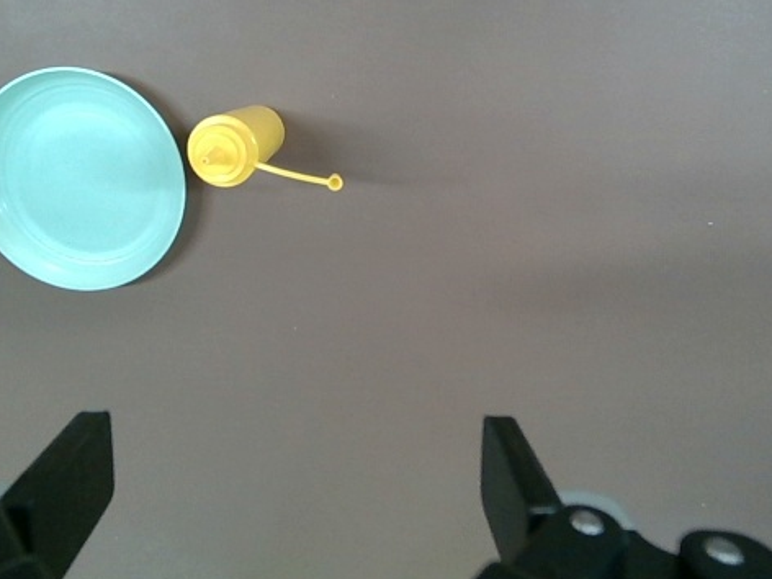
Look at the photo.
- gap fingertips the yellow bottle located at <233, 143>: 27.0 centimeters.
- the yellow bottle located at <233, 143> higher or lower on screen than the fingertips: Higher.
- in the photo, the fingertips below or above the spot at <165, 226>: Below.
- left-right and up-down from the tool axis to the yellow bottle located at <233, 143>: 5.9 centimeters left, 6.7 centimeters up.
